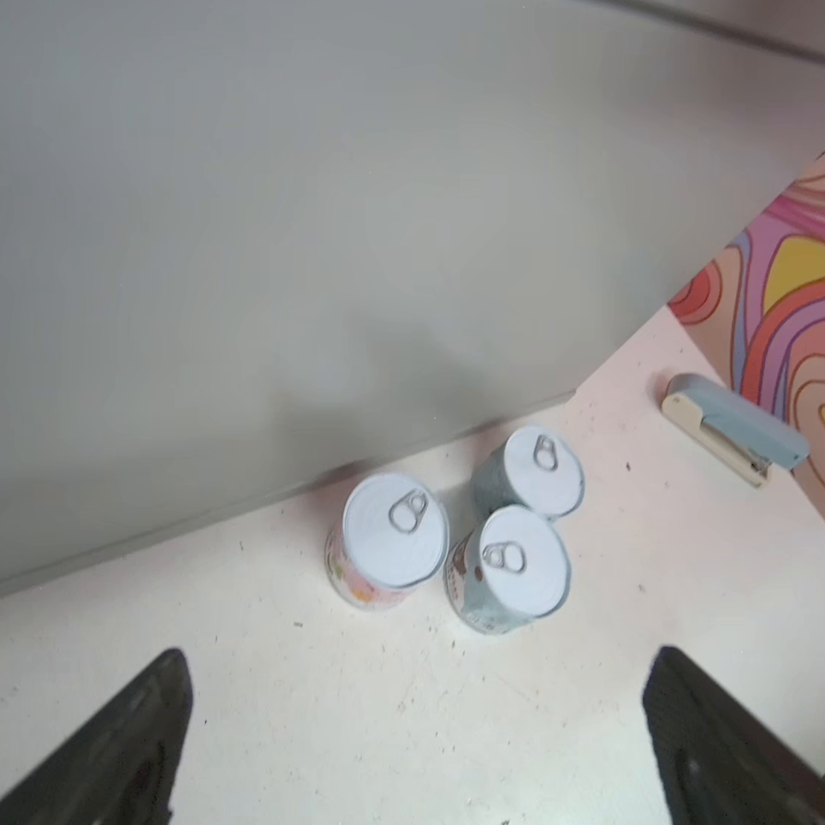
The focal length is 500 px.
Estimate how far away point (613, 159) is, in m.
0.217
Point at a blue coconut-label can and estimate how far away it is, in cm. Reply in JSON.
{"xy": [509, 567], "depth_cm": 34.7}
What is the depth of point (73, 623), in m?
0.295
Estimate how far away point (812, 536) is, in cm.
57.2
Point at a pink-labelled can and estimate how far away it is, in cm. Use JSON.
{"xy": [385, 549], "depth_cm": 32.3}
